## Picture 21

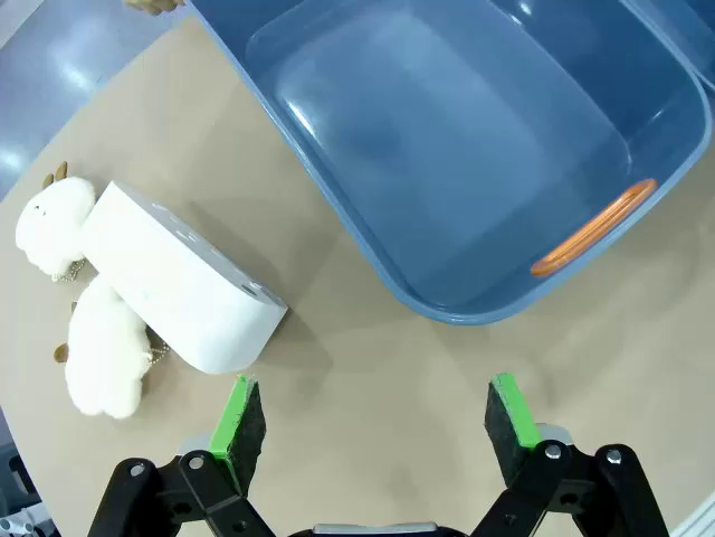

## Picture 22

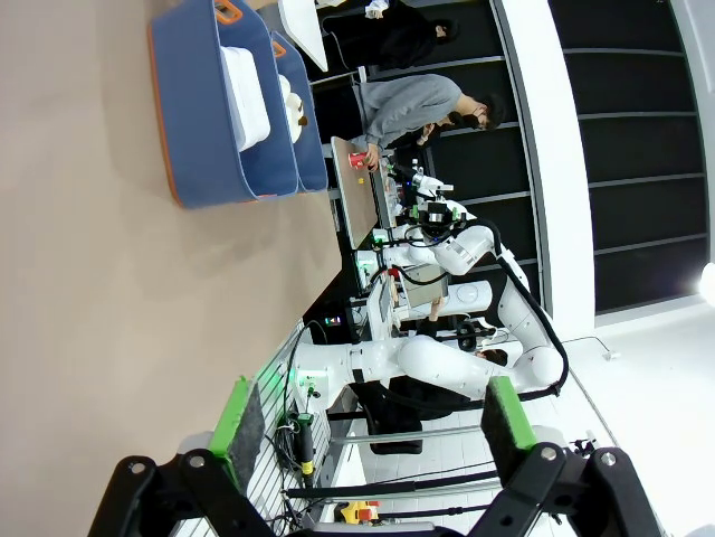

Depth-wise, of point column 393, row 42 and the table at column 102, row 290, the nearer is the table at column 102, row 290.
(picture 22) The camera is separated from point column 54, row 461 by 0.21 m.
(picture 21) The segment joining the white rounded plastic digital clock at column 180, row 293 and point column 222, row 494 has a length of 0.13 m.
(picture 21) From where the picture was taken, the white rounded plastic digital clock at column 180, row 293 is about 0.19 m away.
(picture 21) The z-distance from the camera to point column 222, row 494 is 0.08 m.
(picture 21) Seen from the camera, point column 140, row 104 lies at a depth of 0.30 m.
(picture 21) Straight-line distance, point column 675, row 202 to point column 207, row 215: 0.34 m.
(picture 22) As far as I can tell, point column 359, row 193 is 2.36 m from the camera.
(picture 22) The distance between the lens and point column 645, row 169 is 3.48 m.
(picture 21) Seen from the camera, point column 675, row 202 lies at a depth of 0.22 m.
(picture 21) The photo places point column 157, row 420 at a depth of 0.26 m.
